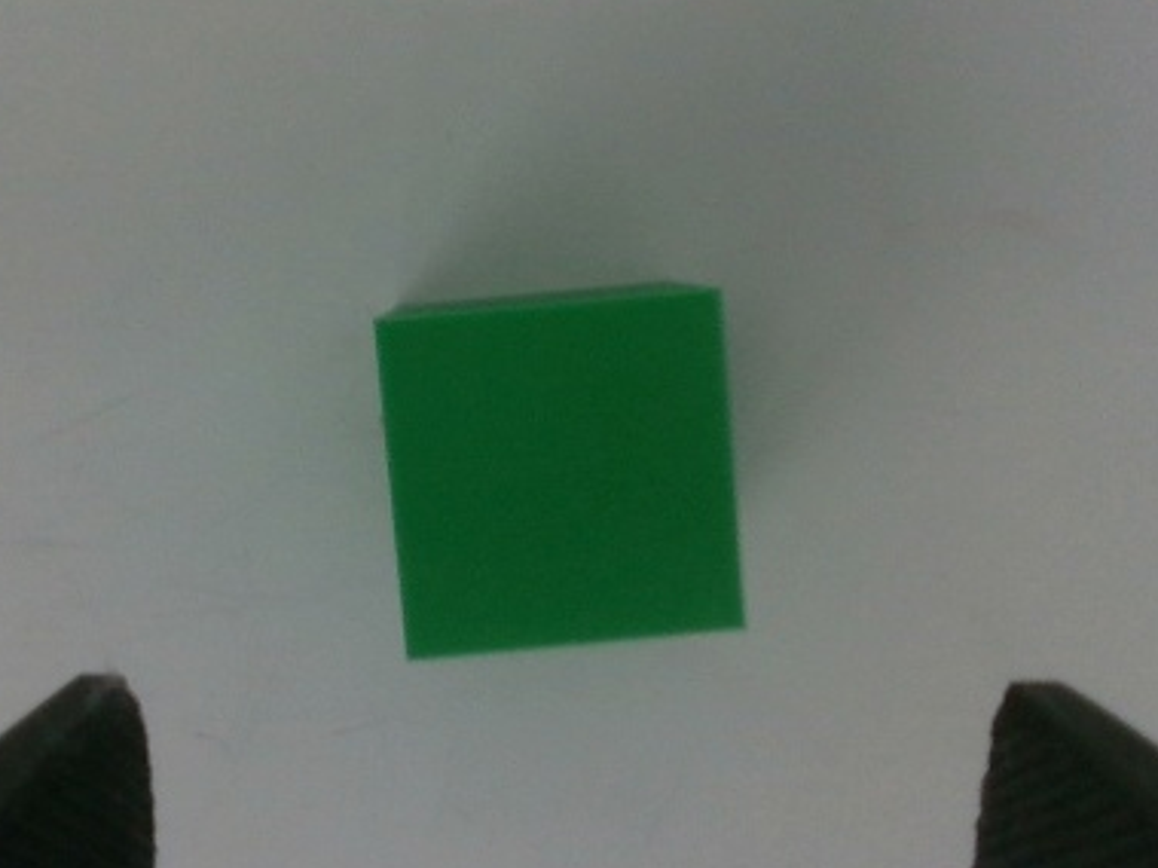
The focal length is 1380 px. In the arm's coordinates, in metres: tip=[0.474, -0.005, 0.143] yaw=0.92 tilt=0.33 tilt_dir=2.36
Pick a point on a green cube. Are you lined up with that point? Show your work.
Green cube: at (560, 475)
Going straight down, the gripper lands at: (508, 629)
Gap right in the image ≈ 0.007 m
Gap up in the image ≈ 0.022 m
Image right, in the arm's axes = (cos(yaw), sin(yaw)) = (cos(0.92), sin(0.92)) = (0.606, 0.796)
Image up, in the arm's axes = (-sin(yaw), cos(yaw)) = (-0.796, 0.606)
Move = gap right × image right + gap up × image up = 0.007 × (0.606, 0.796) + 0.022 × (-0.796, 0.606) = (-0.013, 0.019) m
Goal = tip + move = (0.474, -0.005) + (-0.013, 0.019) = (0.461, 0.014) m
Length of the move = √((-0.013)² + 0.019²) = 0.023 m
Lined up (within 0.02 m)? 0.023 ≥ 0.02, so no
